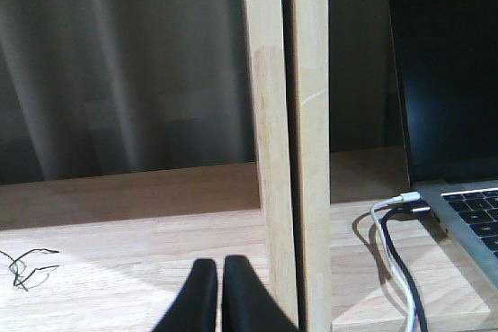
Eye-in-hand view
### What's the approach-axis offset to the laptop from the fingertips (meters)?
0.37

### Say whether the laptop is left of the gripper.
no

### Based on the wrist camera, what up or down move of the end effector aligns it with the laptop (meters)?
0.05 up

